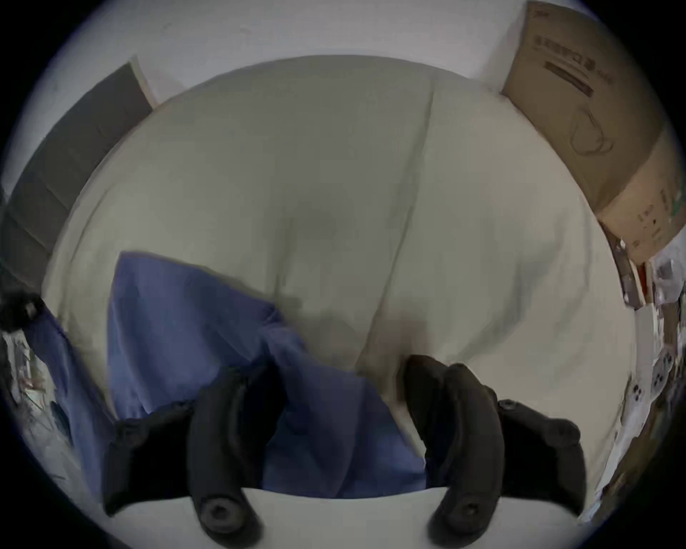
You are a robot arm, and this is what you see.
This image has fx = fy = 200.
Depth reading at the spot at pixel column 181, row 165 in meters?
0.148 metres
Taking the spot at pixel column 184, row 232 as the reference, how far behind it is the spot at pixel column 202, row 144 in depth in meters?
0.043 metres
How far is the spot at pixel column 202, row 144 to the spot at pixel column 376, row 296 in meters?
0.239 metres
Tell me the distance from the viewpoint to the spot at pixel column 513, row 274. [meters]
0.103 metres
What is the range offset of the spot at pixel column 276, row 157 behind the spot at pixel column 327, row 306 in meters?
0.042 metres
What distance separates the spot at pixel column 376, row 296 from the camera in meters?
0.099 metres
Could you work out the distance between the spot at pixel column 327, row 306 and the spot at pixel column 513, row 274 in meters?
0.121 metres
